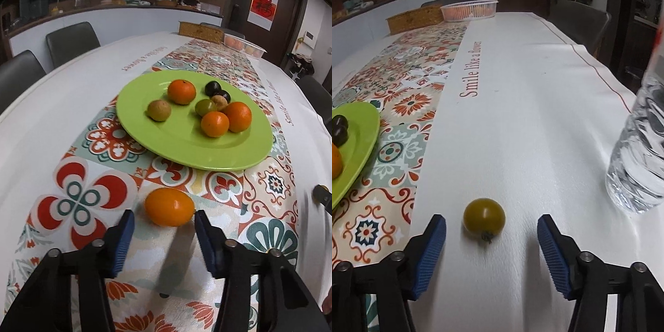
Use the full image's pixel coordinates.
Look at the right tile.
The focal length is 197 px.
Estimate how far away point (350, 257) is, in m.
0.119
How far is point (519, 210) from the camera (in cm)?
14.4
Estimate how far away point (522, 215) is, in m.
0.141
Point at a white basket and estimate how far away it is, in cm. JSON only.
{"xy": [470, 11], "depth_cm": 61.6}
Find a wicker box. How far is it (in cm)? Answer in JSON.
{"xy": [415, 21], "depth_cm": 65.6}
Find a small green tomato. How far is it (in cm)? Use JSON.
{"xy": [484, 216], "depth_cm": 11.8}
